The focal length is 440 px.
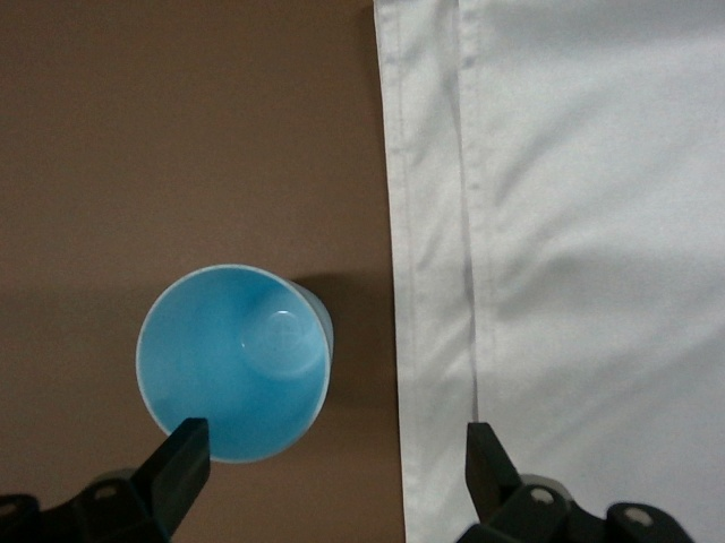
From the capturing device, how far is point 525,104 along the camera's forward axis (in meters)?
0.236

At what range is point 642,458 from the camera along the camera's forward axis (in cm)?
23.6

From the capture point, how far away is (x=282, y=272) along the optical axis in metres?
0.248

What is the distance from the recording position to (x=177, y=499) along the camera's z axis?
0.416 ft

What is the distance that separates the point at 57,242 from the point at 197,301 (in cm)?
12.4

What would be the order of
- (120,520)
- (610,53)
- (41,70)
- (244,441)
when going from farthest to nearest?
(41,70) > (610,53) > (244,441) > (120,520)

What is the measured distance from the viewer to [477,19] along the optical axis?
0.233 meters

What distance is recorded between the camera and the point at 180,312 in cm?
19.0

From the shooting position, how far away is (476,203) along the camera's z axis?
239mm

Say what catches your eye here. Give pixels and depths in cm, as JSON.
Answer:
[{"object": "cloth", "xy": [589, 260], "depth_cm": 23.6}, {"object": "blue cup", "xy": [232, 362], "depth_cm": 23.9}]

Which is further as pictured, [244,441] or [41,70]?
[41,70]

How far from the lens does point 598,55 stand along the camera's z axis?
232 mm

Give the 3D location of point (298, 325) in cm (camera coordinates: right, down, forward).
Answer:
(-3.8, 2.8, 24.8)

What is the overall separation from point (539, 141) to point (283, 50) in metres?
0.151

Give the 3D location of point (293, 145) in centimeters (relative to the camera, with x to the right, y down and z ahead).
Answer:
(-4.0, -7.4, 24.6)

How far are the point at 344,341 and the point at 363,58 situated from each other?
0.519 ft

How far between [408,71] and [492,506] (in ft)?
0.698

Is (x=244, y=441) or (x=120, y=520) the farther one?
(x=244, y=441)
